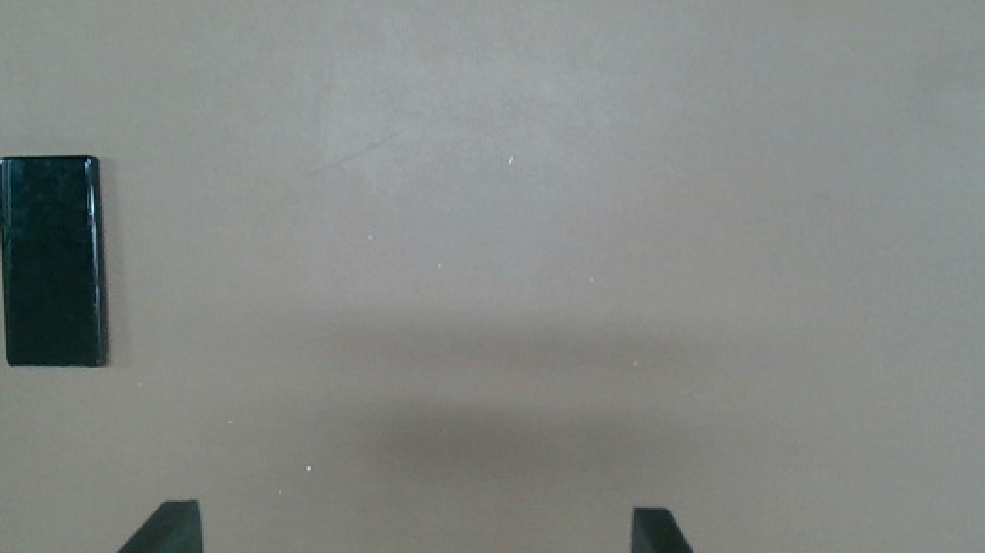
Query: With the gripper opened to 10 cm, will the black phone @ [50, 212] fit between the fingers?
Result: yep
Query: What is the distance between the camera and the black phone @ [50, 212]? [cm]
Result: approx. 53.1 cm
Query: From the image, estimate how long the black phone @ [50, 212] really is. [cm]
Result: approx. 15.3 cm
